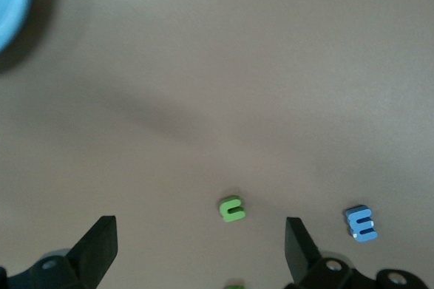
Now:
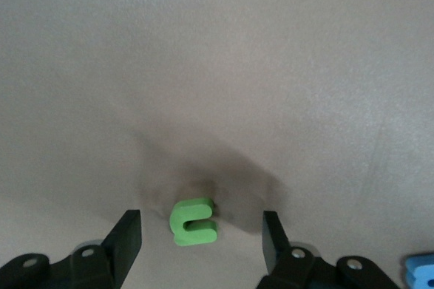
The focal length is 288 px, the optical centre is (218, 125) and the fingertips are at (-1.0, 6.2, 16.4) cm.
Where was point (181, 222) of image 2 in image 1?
[226, 210]
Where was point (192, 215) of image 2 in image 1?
[231, 205]
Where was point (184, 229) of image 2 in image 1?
[228, 213]
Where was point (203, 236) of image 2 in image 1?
[238, 215]
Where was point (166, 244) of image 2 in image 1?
[219, 222]
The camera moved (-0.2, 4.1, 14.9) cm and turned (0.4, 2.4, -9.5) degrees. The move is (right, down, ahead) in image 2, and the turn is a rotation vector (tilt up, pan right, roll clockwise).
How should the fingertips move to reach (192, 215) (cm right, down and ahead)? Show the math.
Match in image 1: (231, 205)
Lens distortion: small, but there's too little parallax to triangulate reliably
Depth ≈ 15.1 cm
Right of the camera = (x - centre x) × depth / focal length = (192 - 218) × 15.1 / 288 = -1.4 cm
Down from the camera = (y - centre y) × depth / focal length = (215 - 125) × 15.1 / 288 = 4.7 cm
Offset = (right, down, depth) - fingertips = (-1.4, 4.7, 15.1) - (-1.0, 6.2, 16.4) = (-0.4, -1.5, -1.3) cm
Is that point where the fingertips would close? maybe
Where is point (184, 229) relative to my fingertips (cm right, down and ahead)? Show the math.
Match in image 1: (228, 213)
Lens distortion: small, but there's too little parallax to triangulate reliably
Depth ≈ 15.3 cm
Right of the camera = (x - centre x) × depth / focal length = (184 - 218) × 15.3 / 288 = -1.8 cm
Down from the camera = (y - centre y) × depth / focal length = (229 - 125) × 15.3 / 288 = 5.5 cm
Offset = (right, down, depth) - fingertips = (-1.8, 5.5, 15.3) - (-1.0, 6.2, 16.4) = (-0.8, -0.7, -1.1) cm
Is that point where the fingertips would close? yes
